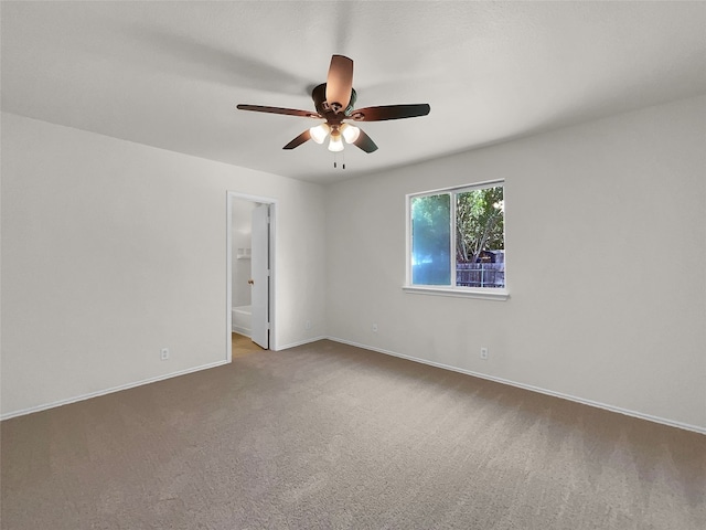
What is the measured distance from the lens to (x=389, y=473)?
2.00 meters

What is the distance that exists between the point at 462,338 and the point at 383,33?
10.2 feet

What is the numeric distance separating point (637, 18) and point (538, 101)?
2.82 feet

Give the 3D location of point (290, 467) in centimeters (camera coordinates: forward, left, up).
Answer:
(205, 40, -130)

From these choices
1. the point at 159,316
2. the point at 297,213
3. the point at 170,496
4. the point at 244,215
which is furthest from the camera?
the point at 244,215

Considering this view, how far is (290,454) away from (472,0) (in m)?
2.83

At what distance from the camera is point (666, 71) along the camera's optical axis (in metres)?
2.11

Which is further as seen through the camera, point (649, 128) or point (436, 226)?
point (436, 226)

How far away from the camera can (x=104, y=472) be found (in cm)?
200

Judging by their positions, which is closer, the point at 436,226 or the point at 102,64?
the point at 102,64

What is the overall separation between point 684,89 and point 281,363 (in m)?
4.56

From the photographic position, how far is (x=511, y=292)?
338cm

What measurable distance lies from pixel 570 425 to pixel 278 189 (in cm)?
428

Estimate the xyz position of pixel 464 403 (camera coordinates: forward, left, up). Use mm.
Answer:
(2951, -1035, -1279)

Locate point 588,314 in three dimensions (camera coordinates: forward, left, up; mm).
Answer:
(2893, -2133, -445)

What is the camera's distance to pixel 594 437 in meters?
2.37

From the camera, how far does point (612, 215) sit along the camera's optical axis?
2.77 meters

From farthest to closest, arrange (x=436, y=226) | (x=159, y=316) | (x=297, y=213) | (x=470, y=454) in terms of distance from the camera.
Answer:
(x=297, y=213) → (x=436, y=226) → (x=159, y=316) → (x=470, y=454)

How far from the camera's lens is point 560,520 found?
1.63 meters

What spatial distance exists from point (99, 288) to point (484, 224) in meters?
4.13

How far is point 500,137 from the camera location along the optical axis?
323 cm

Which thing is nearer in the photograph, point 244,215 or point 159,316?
point 159,316

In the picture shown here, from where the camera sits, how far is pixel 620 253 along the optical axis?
2738mm
